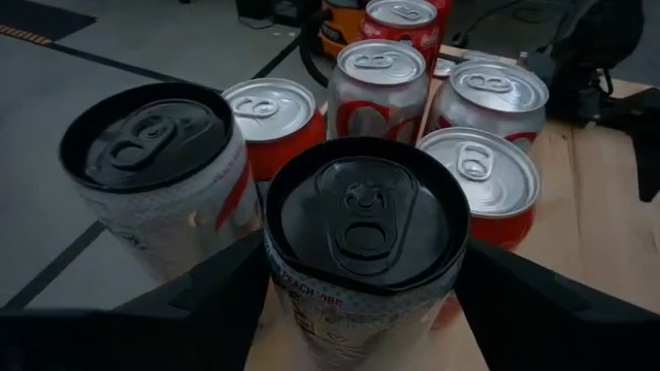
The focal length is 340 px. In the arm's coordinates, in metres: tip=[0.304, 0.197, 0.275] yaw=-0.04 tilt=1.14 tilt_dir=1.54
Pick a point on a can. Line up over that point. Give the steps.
Can: pixel (360, 237)
Where the gripper would land: (363, 246)
Offset right in the image ≈ -0.002 m
Offset up in the image ≈ -0.013 m, after correcting for the viewing angle (in raw pixels, the point is above the landing spot)
Image right, in the arm's axes = (cos(yaw), sin(yaw)) = (cos(-0.04), sin(-0.04)) = (0.999, -0.040)
Image up, in the arm's axes = (-sin(yaw), cos(yaw)) = (0.040, 0.999)
Move = offset right × image right + offset up × image up = -0.002 × (0.999, -0.040) + (-0.013) × (0.040, 0.999) = (-0.003, -0.013) m
New position = tip + move = (0.304, 0.197) + (-0.003, -0.013) = (0.301, 0.184) m
Length of the move = √((-0.003)² + (-0.013)²) = 0.013 m
Lined up to begin with (within 0.02 m)? 0.013 < 0.02, so yes
